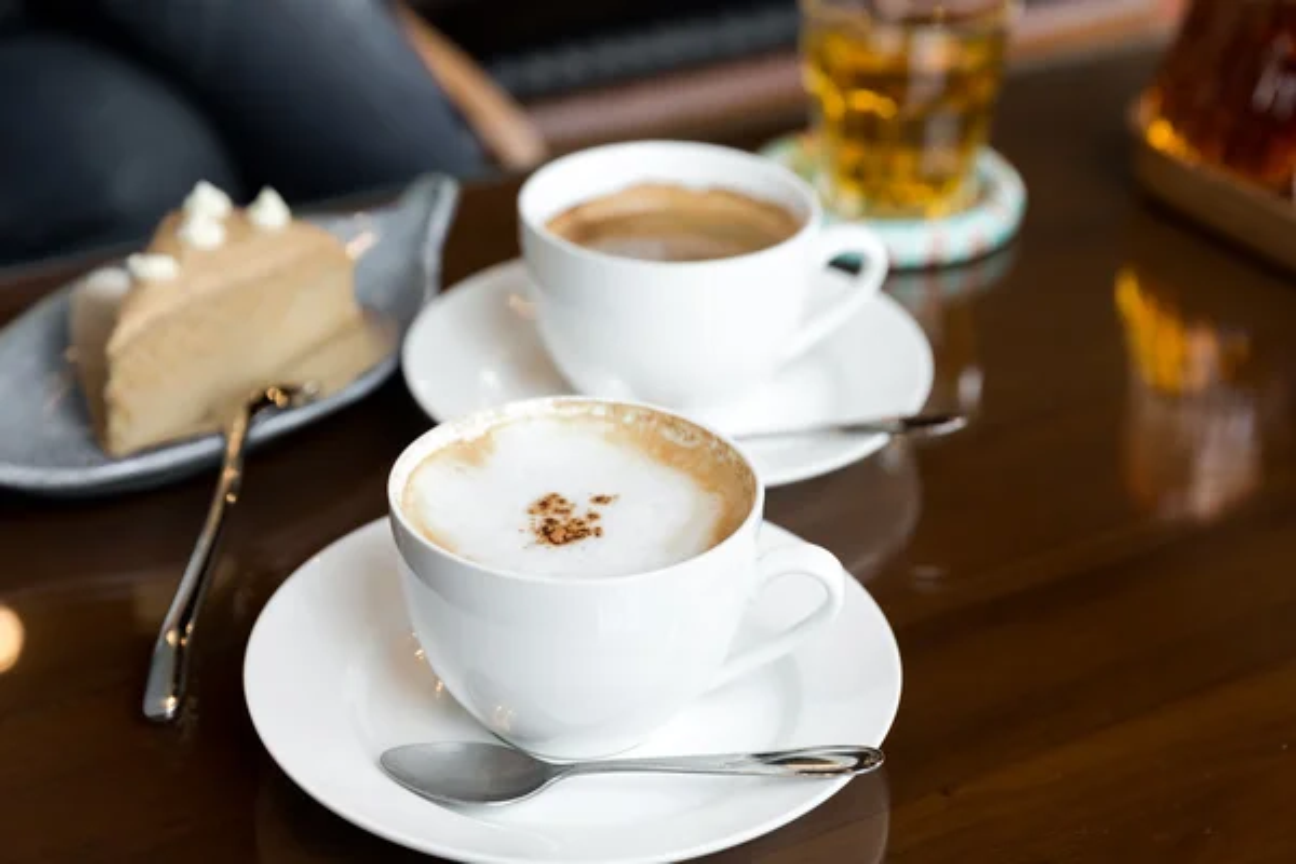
**Tell me the distance between the camera and the white saucer at column 808, row 389. In centimetres, please. Number only.**
71.6

**How much distance separates the camera from the white coffee cup at column 599, row 623, in centimetres? Number only.**
52.7

**Is the round coaster further back in the scene than the spot at column 940, row 720? Reply YES or NO.**
YES

**Distance of the round coaster at column 932, row 232 relative to the spot at column 940, row 720, in centimetres? Number only.**
26.7

**Does the camera see the metal teaspoon at column 534, row 776 at a greater distance than the slice of cake? Reply YES or NO.**
NO

**Find the depth of the spot at column 508, row 437. In centimetres, please. Number only.**
58.9

**the depth at the spot at column 651, row 290, in centimetres? Number only.**
67.3

**Give me the range from the camera to the spot at column 301, row 625. In centimetres, please. Number only.**
58.2

